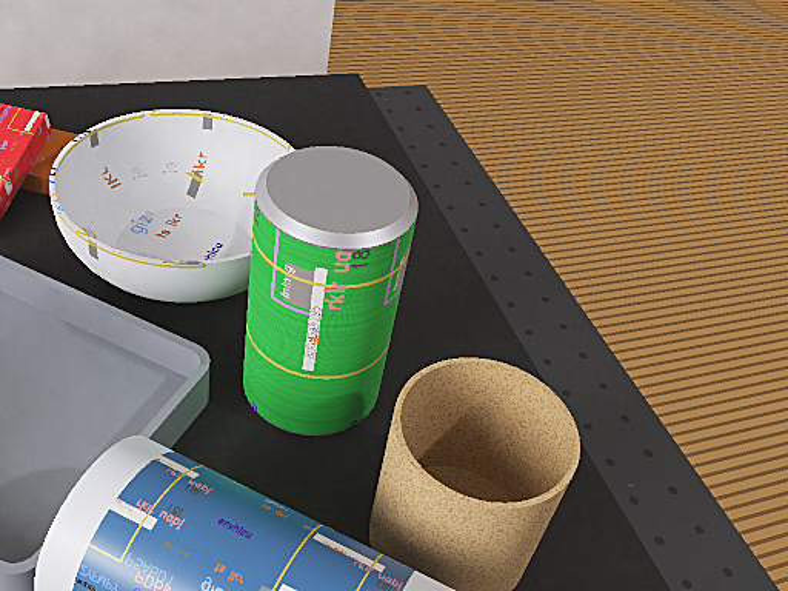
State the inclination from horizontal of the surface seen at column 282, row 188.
roughly 0 degrees

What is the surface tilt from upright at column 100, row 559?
roughly 46 degrees

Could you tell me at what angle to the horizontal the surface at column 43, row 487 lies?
roughly 0 degrees

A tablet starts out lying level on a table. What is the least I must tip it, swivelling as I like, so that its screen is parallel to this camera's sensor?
roughly 48 degrees

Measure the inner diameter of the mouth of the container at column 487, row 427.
roughly 7 centimeters

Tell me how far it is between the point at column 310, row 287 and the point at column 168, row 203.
roughly 20 centimeters

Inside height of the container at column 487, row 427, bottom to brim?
roughly 7 centimeters

